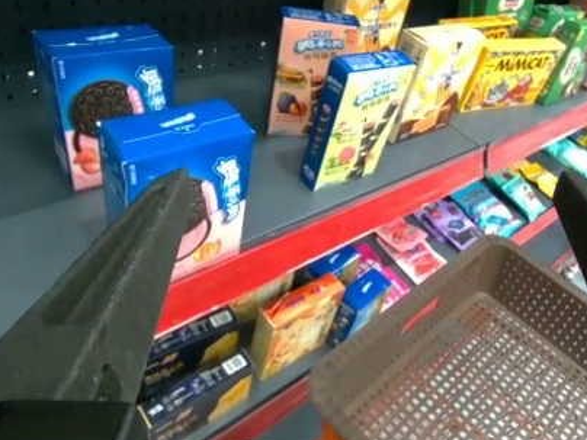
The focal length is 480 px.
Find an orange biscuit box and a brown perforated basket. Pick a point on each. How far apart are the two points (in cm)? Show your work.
Orange biscuit box: at (294, 318), depth ≈ 74.9 cm
Brown perforated basket: at (478, 371), depth ≈ 58.6 cm
Difference across the image ≈ 24.5 cm
Depth difference = 74.9 - 58.6 = 16.3 cm
Straight-line distance = sqrt(difference across the image^2 + depth difference^2) = sqrt(24.5^2 + 16.3^2) = 29.4 cm
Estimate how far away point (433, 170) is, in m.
0.629
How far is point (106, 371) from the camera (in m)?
0.078
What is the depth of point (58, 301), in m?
0.077
